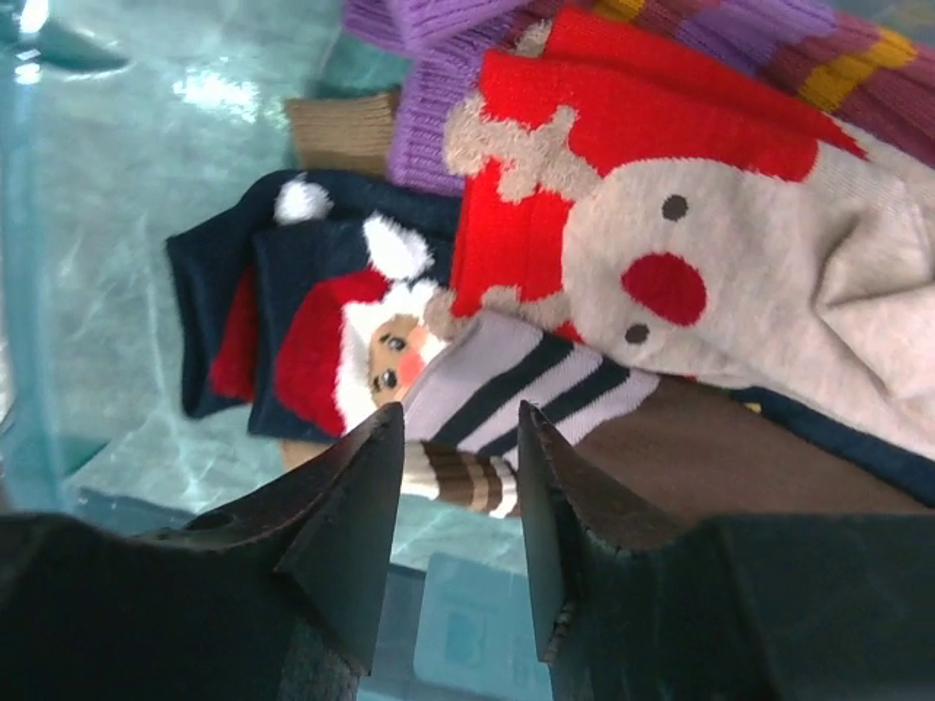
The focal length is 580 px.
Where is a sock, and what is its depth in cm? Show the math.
Location: (342, 135)
Endpoints: (292, 134), (390, 134)
Size in the image = 390 - 292 = 98 px
Physical size: about 2.7 cm
Distance = focal length * physical size / size in the image = 580 * 2.7 / 98 = 16.0 cm
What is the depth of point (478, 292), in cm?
15.5
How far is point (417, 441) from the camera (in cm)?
20.1
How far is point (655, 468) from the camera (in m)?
0.195
